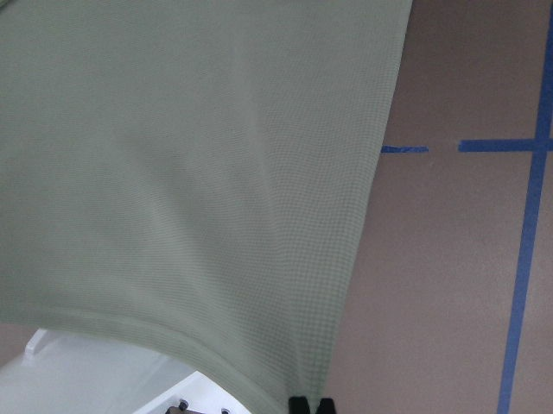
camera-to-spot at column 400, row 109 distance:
32.6 centimetres
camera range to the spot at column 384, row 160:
34.1 centimetres
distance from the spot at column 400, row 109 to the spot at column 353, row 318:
20.4 centimetres
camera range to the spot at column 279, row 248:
22.2 centimetres
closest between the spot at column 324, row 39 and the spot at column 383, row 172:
the spot at column 324, row 39
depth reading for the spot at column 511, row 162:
31.0 centimetres
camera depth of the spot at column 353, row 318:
39.4 centimetres
